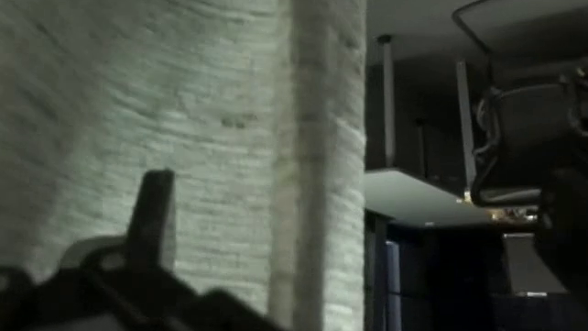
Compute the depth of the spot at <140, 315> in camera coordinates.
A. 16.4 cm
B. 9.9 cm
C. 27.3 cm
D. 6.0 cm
B. 9.9 cm
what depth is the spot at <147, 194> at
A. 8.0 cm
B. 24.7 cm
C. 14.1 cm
C. 14.1 cm
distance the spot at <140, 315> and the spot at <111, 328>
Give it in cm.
1.6 cm.
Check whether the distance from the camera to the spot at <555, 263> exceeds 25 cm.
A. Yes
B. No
B. No
